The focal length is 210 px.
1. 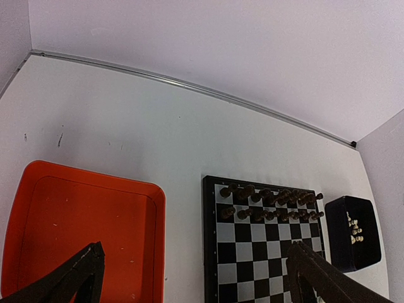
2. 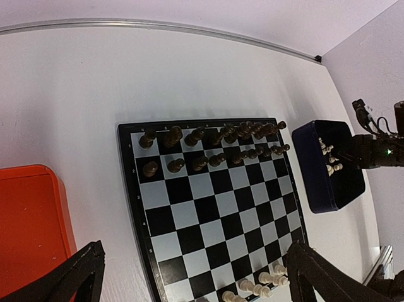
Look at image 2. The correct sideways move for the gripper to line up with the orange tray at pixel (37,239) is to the left.
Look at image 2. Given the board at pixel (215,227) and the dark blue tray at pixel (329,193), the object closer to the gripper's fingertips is the board.
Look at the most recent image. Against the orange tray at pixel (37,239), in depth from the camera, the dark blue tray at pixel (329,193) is farther.
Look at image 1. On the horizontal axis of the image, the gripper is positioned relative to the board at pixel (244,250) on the left.
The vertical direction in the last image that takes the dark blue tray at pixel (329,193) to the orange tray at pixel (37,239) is down.
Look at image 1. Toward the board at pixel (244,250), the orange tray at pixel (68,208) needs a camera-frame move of 10 in right, 3 in down and 2 in forward.
